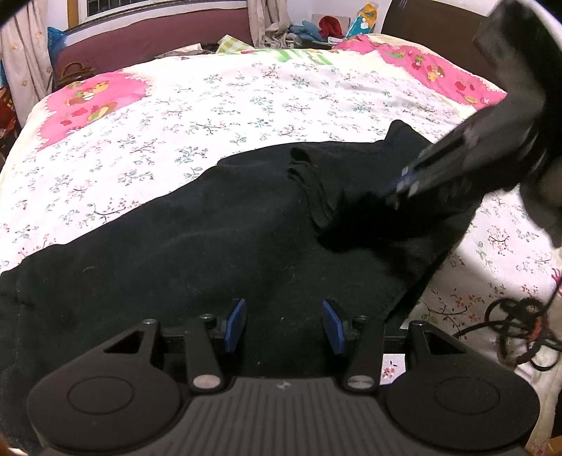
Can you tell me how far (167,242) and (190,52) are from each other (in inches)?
73.00

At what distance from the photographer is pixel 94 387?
0.047 metres

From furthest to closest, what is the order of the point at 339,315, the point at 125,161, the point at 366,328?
the point at 125,161, the point at 339,315, the point at 366,328

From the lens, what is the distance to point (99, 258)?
17.6 cm

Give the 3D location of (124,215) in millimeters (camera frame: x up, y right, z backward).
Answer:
(25, -145, -204)

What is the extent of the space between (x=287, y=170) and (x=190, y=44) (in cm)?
191.7

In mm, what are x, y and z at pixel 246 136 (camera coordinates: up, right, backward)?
(147, -51, -337)

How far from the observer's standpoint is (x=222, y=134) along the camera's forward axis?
342 mm

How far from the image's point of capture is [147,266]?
0.173 metres

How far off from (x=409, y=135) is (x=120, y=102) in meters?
0.597

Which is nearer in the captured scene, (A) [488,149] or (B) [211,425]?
(B) [211,425]

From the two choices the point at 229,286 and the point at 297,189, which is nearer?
the point at 229,286

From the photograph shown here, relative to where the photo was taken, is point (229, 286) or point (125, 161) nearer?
point (229, 286)

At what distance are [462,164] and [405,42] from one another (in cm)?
140.1

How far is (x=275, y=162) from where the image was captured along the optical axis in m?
0.240

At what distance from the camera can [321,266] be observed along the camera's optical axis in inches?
7.32

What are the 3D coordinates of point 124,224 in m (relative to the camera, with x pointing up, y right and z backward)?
(0.016, -0.140, -0.198)

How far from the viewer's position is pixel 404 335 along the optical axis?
8.7cm

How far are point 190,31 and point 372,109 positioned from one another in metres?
1.734

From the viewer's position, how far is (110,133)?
348 mm

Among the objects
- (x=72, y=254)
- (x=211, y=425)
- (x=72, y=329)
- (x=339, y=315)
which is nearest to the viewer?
(x=211, y=425)

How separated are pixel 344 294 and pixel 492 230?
0.280m

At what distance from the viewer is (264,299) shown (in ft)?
0.537
